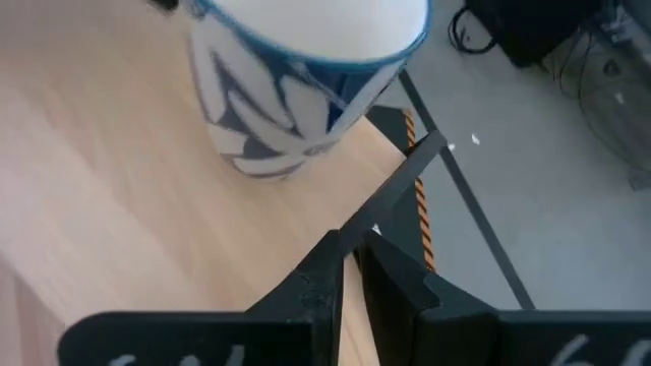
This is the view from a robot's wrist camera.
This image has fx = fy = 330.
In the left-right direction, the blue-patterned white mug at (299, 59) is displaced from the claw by 0.017m left.
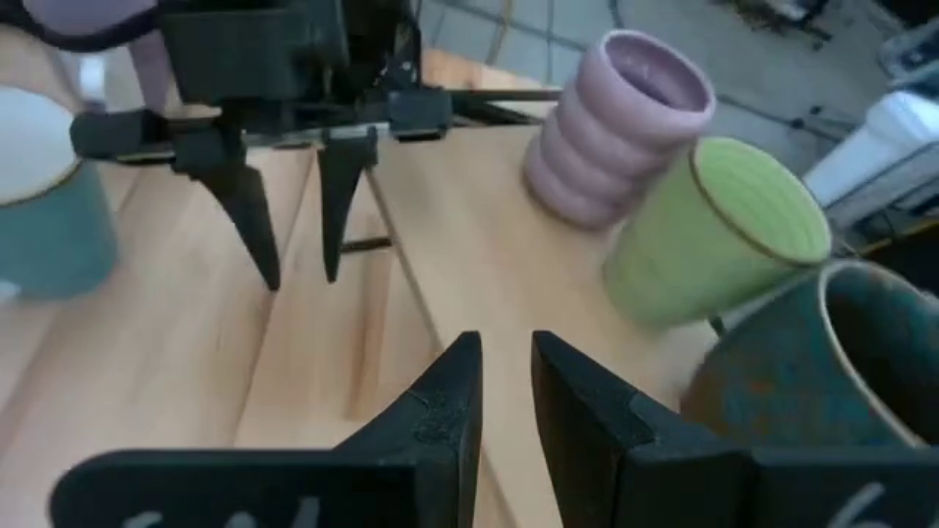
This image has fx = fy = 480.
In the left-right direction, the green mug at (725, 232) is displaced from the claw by 0.111m right.
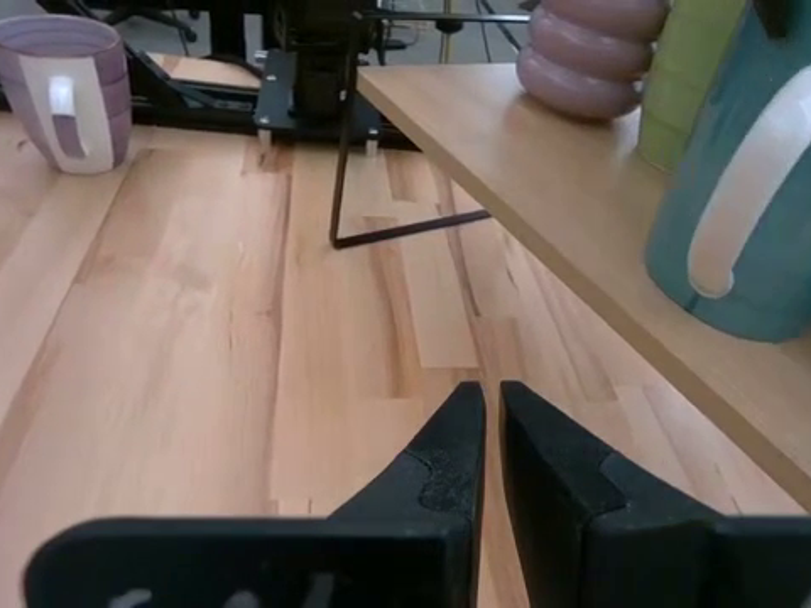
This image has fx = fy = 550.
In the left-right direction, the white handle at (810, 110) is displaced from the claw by 0.088m right.
